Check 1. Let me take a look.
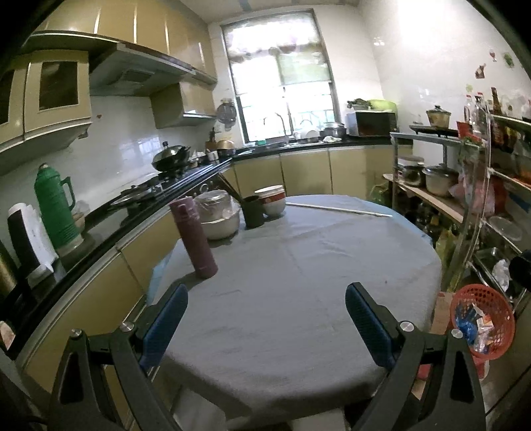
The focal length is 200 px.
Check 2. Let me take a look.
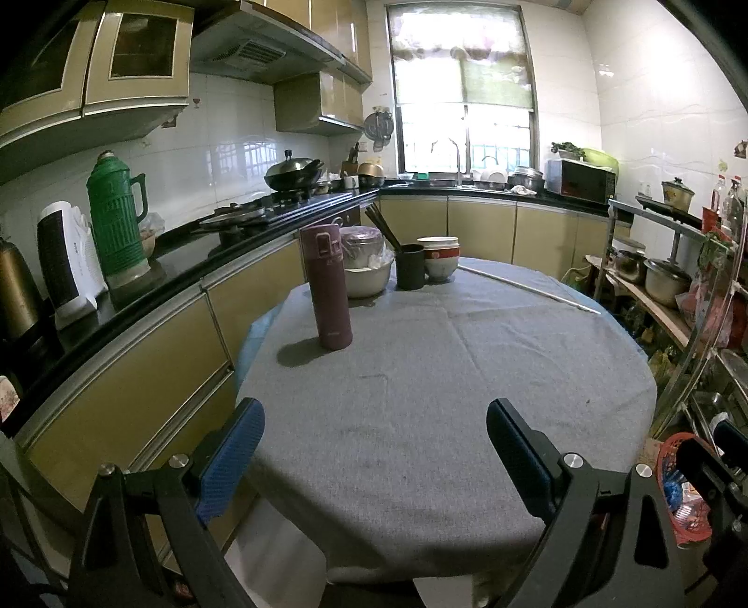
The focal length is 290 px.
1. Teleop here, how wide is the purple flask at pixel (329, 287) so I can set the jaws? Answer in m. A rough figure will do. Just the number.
0.06
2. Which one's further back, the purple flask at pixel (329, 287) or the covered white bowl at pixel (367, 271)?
covered white bowl
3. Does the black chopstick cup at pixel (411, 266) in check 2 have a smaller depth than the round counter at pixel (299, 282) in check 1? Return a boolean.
False
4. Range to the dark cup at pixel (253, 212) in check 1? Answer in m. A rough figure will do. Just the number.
0.75
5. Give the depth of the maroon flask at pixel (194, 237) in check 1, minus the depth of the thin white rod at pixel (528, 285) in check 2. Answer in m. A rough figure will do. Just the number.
-0.24
